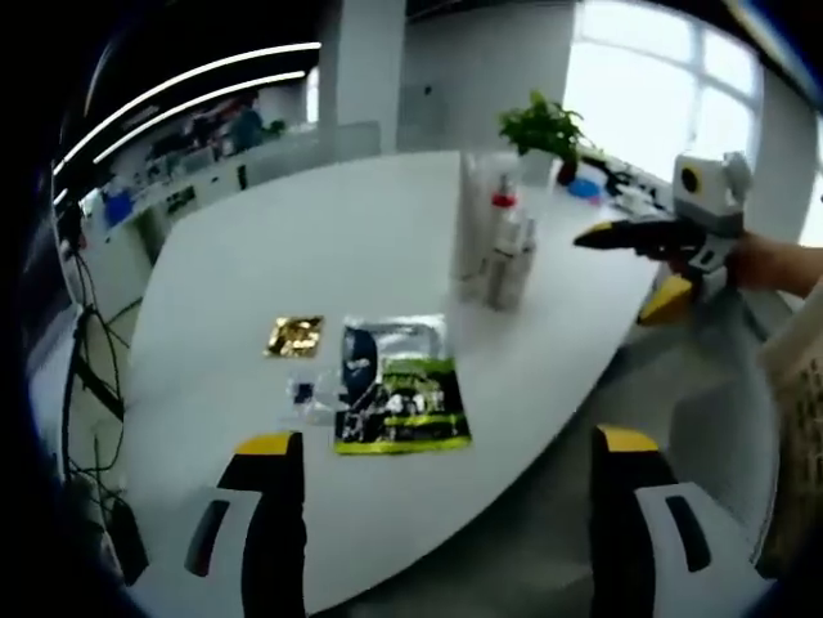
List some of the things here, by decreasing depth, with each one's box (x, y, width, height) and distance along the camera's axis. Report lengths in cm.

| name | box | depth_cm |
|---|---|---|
| blue object | [230, 108, 34, 44] | 225.0 |
| blue object | [567, 179, 34, 21] | 79.8 |
| green potted plant | [499, 90, 86, 98] | 77.9 |
| gold foil packet | [264, 317, 60, 41] | 28.6 |
| green black packet | [334, 315, 137, 139] | 25.4 |
| clear plastic bag | [288, 368, 53, 58] | 23.4 |

